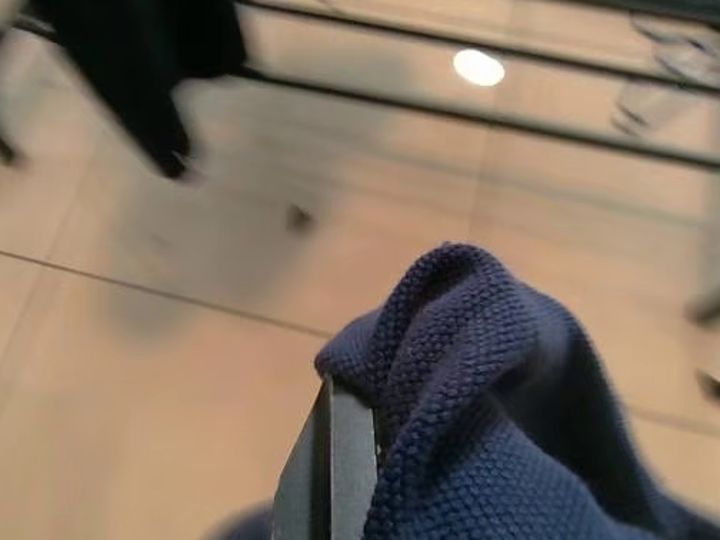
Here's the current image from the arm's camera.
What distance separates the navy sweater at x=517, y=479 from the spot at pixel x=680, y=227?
about 35.0 inches
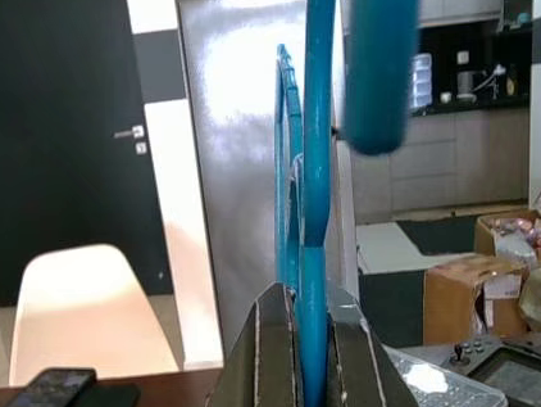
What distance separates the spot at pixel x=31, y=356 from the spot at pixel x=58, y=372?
about 19.7 inches
